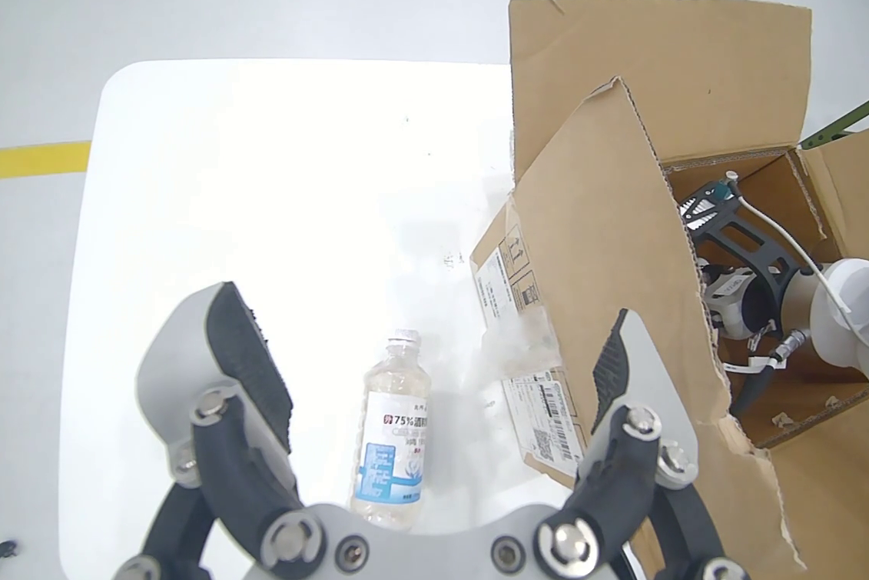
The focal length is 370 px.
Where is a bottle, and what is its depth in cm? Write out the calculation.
Pixel: (392, 435)
Opposite edges: (359, 425), (427, 431)
Span in the image = √((427 - 359)² + (431 - 425)²) = 68 px
Real span ≈ 6.1 cm
Distance from the camera = focal length × real span / span in the image = 370 × 6.1 / 68 = 33.2 cm
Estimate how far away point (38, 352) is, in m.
0.351
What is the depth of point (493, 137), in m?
0.476
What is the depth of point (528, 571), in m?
0.057
